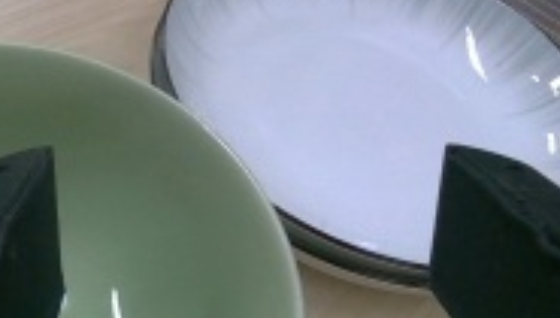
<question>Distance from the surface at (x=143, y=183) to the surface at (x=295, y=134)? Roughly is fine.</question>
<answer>11 centimeters</answer>
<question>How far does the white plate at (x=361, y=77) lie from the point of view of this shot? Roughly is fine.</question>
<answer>30 centimeters</answer>
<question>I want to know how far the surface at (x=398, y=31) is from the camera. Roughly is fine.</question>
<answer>32 centimeters</answer>
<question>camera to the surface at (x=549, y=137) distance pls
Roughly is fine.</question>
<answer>28 centimeters</answer>
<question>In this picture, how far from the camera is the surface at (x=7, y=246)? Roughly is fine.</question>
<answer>7 centimeters</answer>
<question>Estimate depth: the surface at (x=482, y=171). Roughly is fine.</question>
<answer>10 centimeters</answer>
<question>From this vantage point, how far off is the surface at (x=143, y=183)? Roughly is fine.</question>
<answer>16 centimeters</answer>
